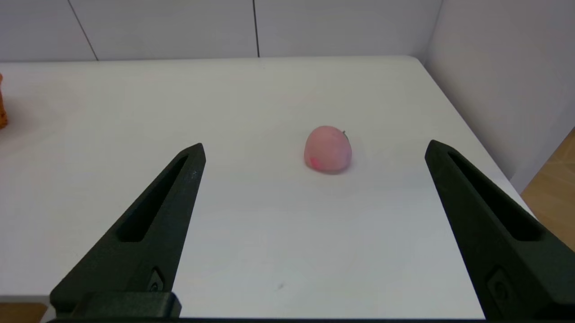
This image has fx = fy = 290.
Compared to 10 centimetres, is the peach @ (328, 149) wider? Return JSON. -> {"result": false}
How far is the peach @ (328, 149) from me, looking through this camera (centimetres)? No need to be exact. Return JSON. -> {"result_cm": 38}
